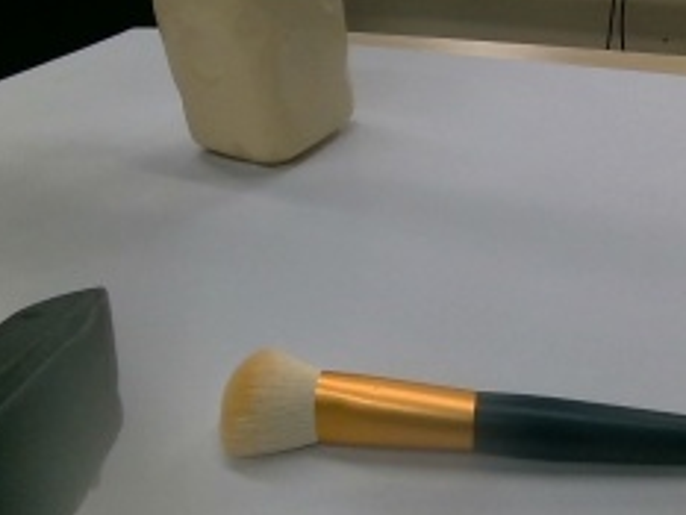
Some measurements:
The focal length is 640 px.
nearest to cam (the cream cup at <251, 39>|the small brush at <390, 413>)	the small brush
the surface at <204, 298> depth	0.26 metres
the surface at <95, 145> depth (from camera)	0.42 metres
measured depth of the surface at <284, 345>	0.23 metres
which nearer the surface at <675, 95> or the surface at <337, 295>	the surface at <337, 295>
